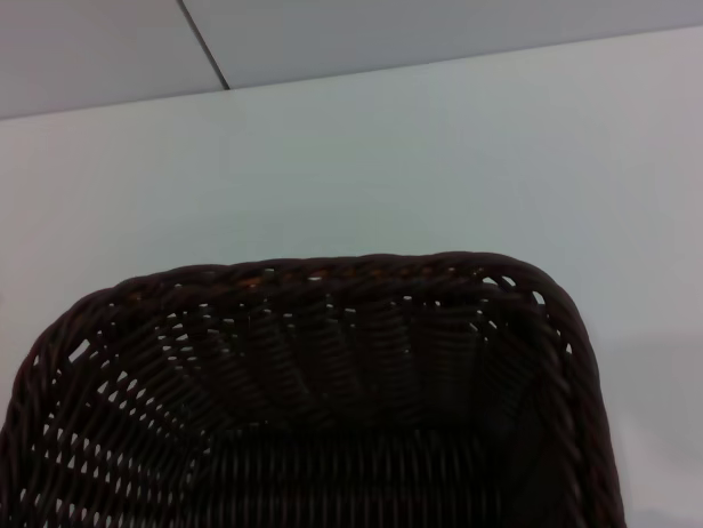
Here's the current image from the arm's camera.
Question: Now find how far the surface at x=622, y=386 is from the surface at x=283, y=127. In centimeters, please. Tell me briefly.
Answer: Roughly 23.2 centimeters.

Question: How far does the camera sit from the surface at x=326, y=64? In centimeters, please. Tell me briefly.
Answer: Estimated at 40.0 centimeters.

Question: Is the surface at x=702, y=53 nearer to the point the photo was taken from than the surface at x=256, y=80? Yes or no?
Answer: Yes

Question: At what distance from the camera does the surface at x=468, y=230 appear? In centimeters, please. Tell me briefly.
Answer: That's 33.9 centimeters.

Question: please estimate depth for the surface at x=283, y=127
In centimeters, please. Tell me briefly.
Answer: About 40.3 centimeters from the camera.

